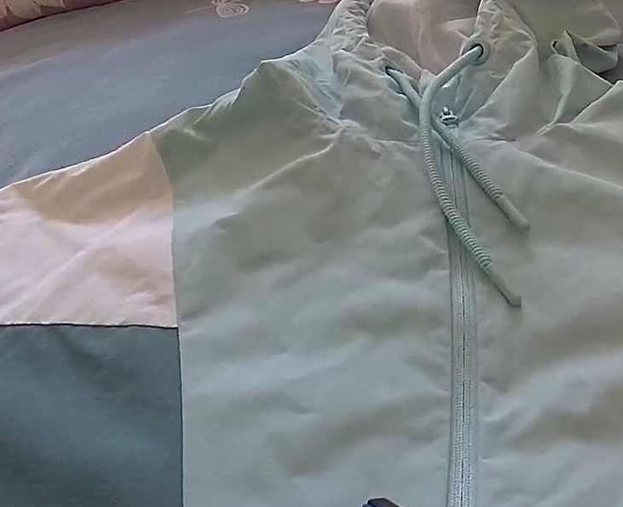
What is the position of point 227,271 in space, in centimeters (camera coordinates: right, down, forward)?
(-3.7, 0.8, 27.9)

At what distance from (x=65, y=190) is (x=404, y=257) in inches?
8.20

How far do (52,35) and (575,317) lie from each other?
0.753m

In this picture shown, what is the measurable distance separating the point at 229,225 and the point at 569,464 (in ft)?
0.602

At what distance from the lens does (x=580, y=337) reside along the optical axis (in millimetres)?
225

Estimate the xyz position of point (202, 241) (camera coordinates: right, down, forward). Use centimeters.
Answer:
(-5.1, -0.6, 29.4)

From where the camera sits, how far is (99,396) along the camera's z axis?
9.13 inches

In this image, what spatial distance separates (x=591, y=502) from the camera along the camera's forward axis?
0.174m

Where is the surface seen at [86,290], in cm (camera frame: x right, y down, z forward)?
(-10.5, 1.6, 28.5)

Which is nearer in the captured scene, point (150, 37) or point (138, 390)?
point (138, 390)

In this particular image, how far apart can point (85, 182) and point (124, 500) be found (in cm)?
22.2

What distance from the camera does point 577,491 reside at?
0.178m

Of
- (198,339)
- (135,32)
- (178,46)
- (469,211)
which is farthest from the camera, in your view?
(135,32)

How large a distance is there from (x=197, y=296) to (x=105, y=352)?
0.152 feet

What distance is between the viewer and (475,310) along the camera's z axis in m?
0.247

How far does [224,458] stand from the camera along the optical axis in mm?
204

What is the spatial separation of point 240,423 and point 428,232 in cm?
12.1

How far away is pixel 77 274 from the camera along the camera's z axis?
296 millimetres

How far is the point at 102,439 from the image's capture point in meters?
0.215

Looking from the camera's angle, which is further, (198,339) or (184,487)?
(198,339)

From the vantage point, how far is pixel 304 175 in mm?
314

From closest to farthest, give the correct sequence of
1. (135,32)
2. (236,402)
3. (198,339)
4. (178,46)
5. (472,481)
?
(472,481), (236,402), (198,339), (178,46), (135,32)

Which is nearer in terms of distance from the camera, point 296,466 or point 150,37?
point 296,466
